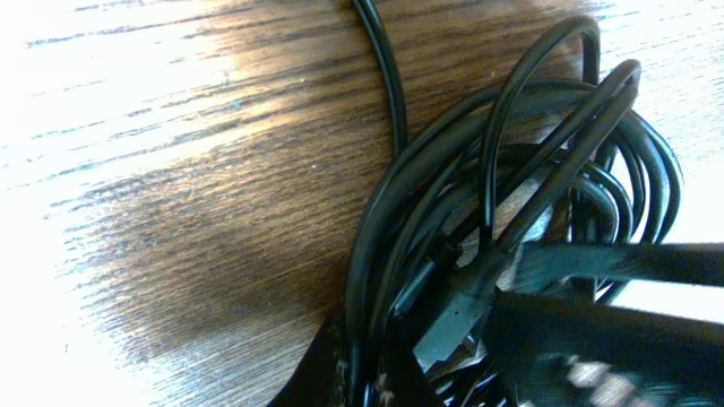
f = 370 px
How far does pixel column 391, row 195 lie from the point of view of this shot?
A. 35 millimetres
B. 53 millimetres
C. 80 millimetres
C. 80 millimetres
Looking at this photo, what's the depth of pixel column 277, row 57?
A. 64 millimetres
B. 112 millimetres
A. 64 millimetres
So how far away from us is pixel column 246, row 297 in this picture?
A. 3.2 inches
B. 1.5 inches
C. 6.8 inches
A. 3.2 inches
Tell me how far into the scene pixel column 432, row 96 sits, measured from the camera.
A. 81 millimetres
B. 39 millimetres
A. 81 millimetres
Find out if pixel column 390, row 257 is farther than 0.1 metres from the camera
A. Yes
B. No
B. No
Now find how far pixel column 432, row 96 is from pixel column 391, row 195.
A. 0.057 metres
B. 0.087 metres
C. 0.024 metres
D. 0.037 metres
C. 0.024 metres
